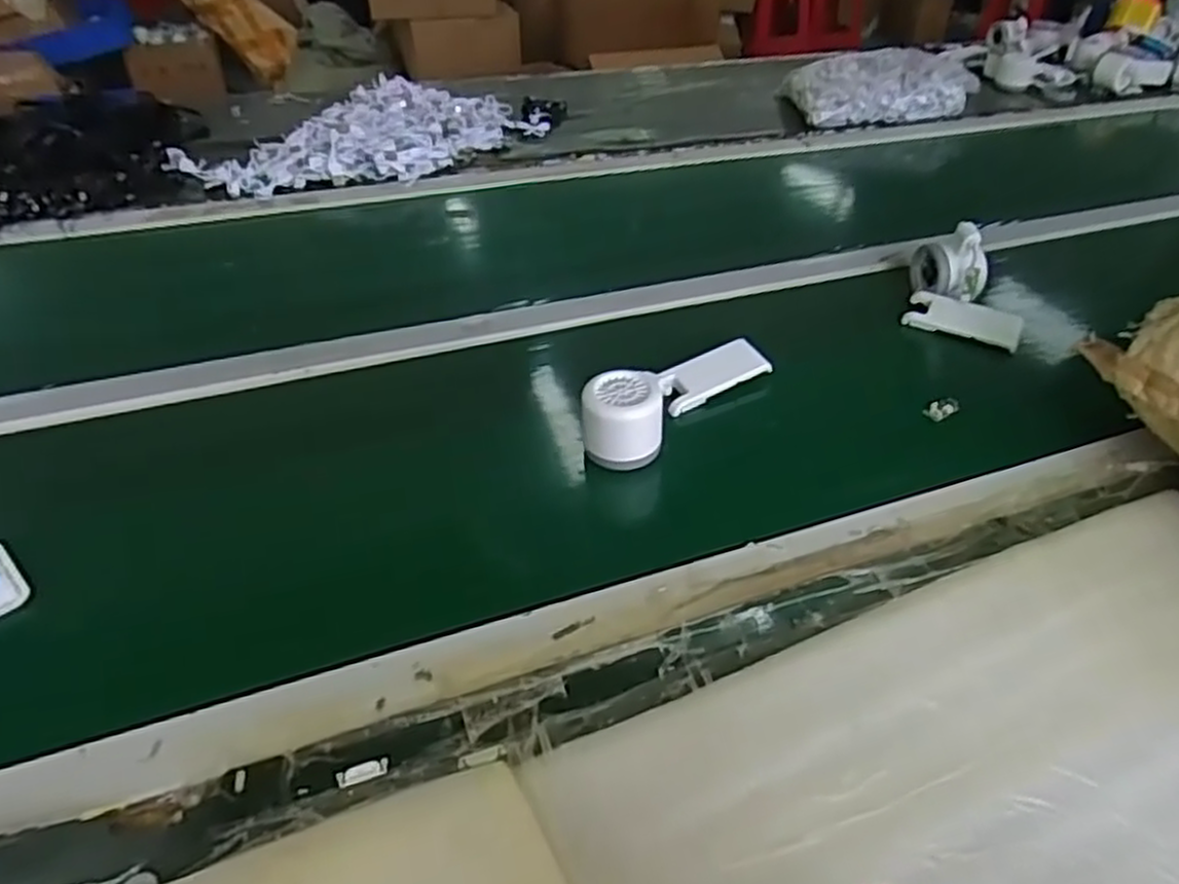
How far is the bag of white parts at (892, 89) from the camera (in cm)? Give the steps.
Edge pixels: (781, 94), (979, 79)
True span ≈ 31.5 cm
Span in the image = √((979 - 781)² + (94 - 79)²) = 199 px
Focal length ≈ 800 px
Depth = focal length × true span / span in the image = 800 × 31.5 / 199 = 126.6 cm
